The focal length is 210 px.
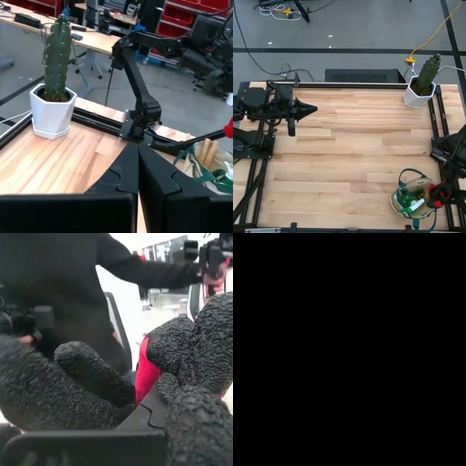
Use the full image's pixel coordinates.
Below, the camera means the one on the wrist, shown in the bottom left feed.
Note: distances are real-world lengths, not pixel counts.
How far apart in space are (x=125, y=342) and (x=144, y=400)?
144.8cm

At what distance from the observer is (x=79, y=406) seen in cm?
9.7

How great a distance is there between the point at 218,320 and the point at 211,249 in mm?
600

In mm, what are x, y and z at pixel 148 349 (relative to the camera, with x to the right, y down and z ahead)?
(15, 0, 96)

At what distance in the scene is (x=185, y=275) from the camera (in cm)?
63.5

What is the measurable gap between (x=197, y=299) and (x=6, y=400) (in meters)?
3.109

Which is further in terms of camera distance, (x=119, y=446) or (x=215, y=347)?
(x=215, y=347)

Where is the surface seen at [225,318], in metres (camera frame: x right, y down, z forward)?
(0.037, -0.011, 0.068)

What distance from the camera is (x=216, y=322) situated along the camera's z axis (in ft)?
0.228

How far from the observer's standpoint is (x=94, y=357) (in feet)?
0.391

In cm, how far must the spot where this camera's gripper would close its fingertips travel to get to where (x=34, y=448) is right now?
7.9

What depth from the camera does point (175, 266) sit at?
2.111ft

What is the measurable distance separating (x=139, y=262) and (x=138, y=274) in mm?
36

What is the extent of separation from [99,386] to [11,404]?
4.5cm

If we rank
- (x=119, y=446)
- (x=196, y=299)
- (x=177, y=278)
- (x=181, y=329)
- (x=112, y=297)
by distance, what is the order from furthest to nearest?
(x=196, y=299)
(x=112, y=297)
(x=177, y=278)
(x=181, y=329)
(x=119, y=446)

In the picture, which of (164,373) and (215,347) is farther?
(164,373)

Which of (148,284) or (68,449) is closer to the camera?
(68,449)

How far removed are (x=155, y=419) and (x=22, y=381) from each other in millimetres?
53

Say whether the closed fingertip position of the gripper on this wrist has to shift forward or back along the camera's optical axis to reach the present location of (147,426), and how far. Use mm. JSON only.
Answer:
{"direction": "back", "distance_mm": 47}

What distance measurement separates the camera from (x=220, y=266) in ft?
1.867

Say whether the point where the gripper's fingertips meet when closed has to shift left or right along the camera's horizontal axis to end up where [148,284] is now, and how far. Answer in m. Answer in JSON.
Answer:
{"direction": "right", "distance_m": 0.079}

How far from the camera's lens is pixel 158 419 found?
2.45 inches

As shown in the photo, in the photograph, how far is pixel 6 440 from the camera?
1.442 feet

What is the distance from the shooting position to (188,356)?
0.080 meters

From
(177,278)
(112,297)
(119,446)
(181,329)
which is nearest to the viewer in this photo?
(119,446)

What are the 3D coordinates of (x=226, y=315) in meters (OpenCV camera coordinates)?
(0.038, -0.012, 0.067)

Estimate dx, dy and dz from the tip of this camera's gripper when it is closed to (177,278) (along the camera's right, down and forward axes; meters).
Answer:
(0.168, -0.246, 0.542)
